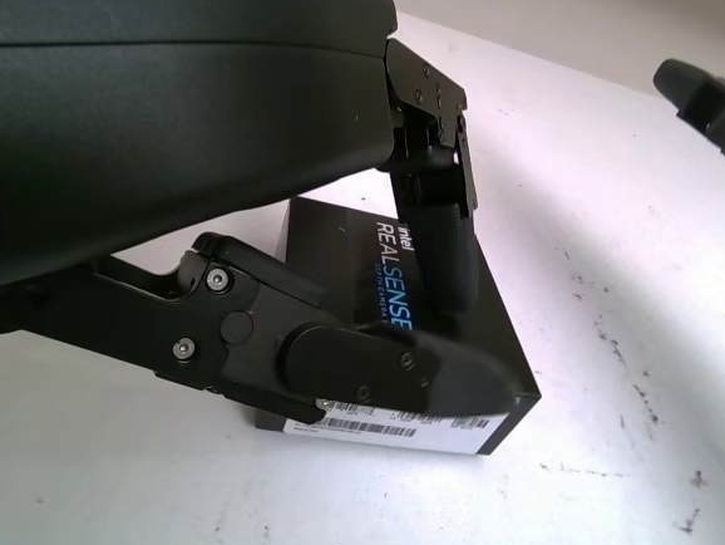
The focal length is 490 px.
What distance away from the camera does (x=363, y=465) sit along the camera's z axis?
0.158 metres

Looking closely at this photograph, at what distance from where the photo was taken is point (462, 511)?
0.159 m

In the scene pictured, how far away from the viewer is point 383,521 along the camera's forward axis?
149 millimetres

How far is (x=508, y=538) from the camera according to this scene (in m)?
0.158

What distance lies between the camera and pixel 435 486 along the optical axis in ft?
0.531

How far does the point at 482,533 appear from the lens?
0.513 feet

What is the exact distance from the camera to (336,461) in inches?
6.14

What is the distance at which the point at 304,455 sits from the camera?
0.154 metres
